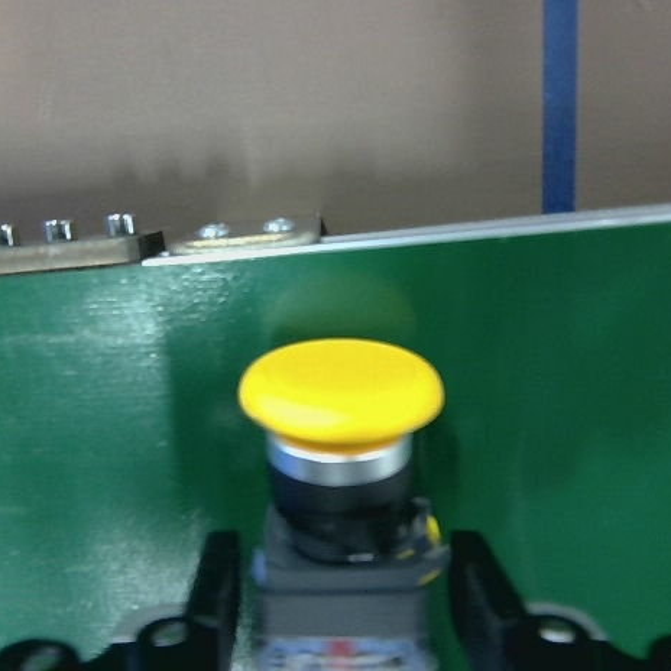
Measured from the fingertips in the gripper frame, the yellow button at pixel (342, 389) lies 0.2 inches left, 1.9 inches up and 1.0 inches back.
